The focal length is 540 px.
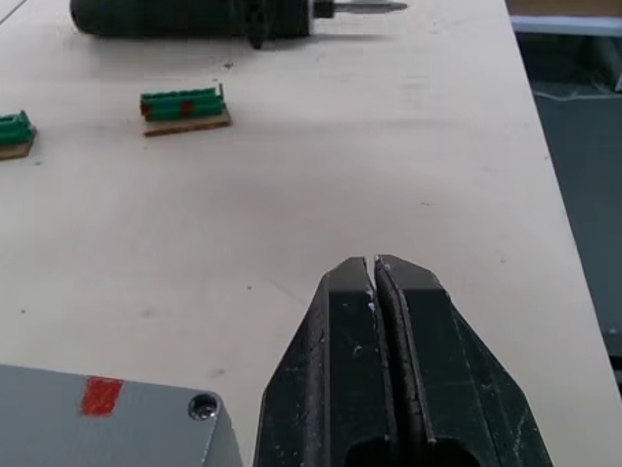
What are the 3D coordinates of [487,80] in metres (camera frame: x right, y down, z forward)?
(0.114, -0.099, 0.346)

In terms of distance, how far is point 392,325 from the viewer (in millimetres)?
74

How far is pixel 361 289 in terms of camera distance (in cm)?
7.9

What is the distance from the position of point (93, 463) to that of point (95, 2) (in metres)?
0.34

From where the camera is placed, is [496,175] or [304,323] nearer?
[304,323]

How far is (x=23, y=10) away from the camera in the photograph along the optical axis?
41.8cm

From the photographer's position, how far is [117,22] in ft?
1.23

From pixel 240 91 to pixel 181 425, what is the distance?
0.24m

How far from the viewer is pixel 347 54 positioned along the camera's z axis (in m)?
0.37

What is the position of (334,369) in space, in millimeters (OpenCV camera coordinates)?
(3, 16, 65)

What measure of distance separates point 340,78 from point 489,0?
172 mm

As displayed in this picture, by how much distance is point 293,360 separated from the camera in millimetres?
70

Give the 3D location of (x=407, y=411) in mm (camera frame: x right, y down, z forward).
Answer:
(11, 21, 63)

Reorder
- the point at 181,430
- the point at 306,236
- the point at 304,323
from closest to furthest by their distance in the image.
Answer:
the point at 304,323, the point at 181,430, the point at 306,236

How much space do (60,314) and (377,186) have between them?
0.16 m

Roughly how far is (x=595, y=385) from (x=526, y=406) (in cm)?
16.3

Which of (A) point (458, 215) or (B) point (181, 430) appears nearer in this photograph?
(B) point (181, 430)

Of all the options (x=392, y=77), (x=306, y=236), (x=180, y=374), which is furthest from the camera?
(x=392, y=77)

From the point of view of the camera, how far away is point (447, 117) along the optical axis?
318mm

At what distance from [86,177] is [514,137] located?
0.23m

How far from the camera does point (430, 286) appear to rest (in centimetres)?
7.7

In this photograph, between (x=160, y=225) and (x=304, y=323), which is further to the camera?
(x=160, y=225)

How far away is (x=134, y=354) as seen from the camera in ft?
0.69
